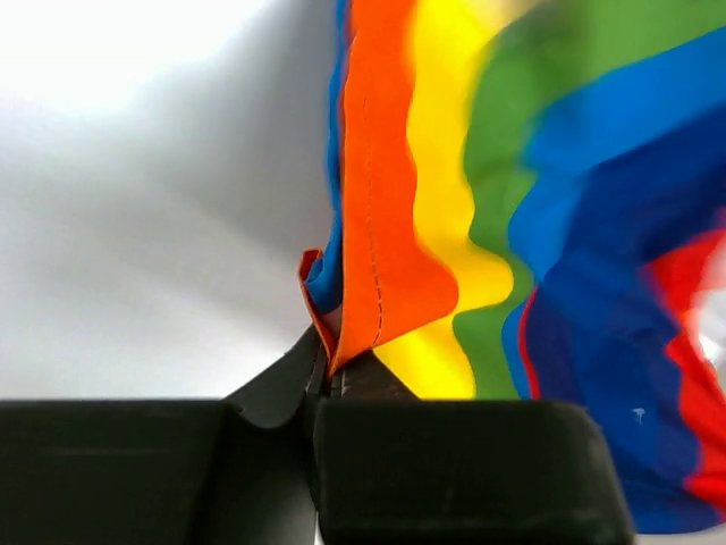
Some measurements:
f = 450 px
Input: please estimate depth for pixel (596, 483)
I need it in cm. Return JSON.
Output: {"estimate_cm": 3.0}
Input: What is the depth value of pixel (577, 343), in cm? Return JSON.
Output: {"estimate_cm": 37.1}
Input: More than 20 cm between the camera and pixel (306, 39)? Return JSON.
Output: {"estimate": true}
